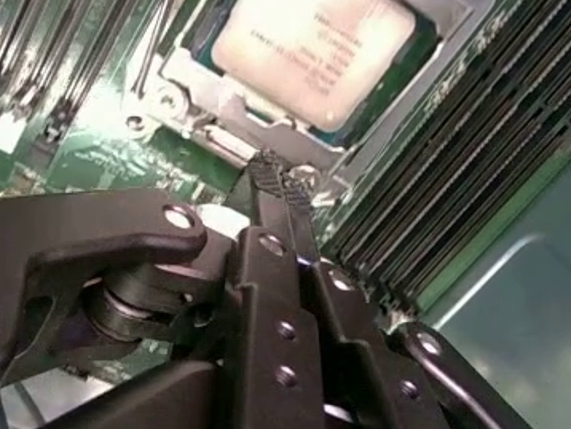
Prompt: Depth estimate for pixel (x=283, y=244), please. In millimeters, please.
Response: 125mm

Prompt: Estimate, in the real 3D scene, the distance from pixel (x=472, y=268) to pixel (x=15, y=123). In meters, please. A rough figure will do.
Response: 0.15m

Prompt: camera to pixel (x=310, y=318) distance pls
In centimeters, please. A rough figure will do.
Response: 10cm

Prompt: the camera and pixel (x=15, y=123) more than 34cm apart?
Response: no

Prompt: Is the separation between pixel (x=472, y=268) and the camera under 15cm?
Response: no

